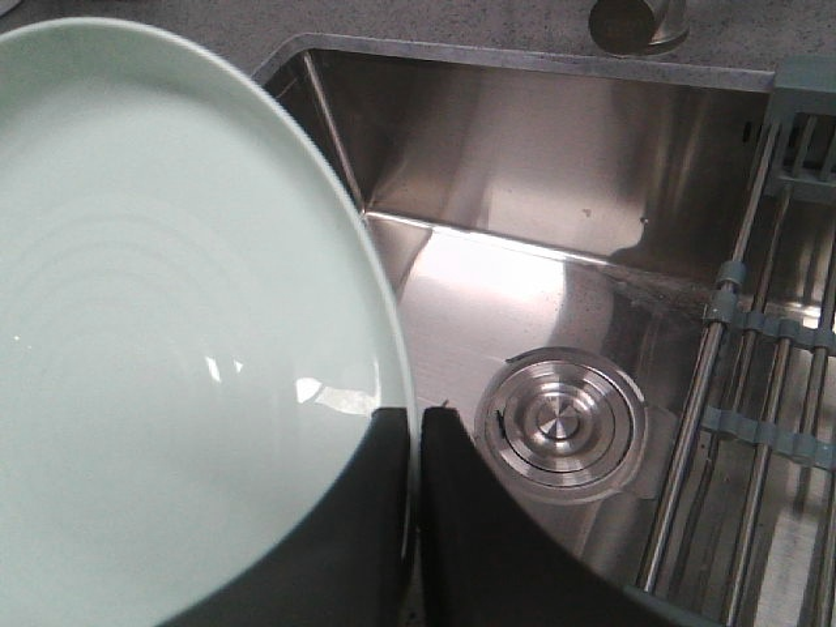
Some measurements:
Viewed upside down, would the faucet look higher in the photo than the round drain?
no
Looking at this photo directly, which side of the picture is the round drain on, left or right?
right
Reading the picture downward from its upper edge, which comes last, the faucet or the round drain?
the round drain
To hold on to the round drain for as long as possible while panning, which way should the camera go, right or left?
right
Would turning the camera to the left make the plate at <201, 345> drift toward the edge of the frame?
no
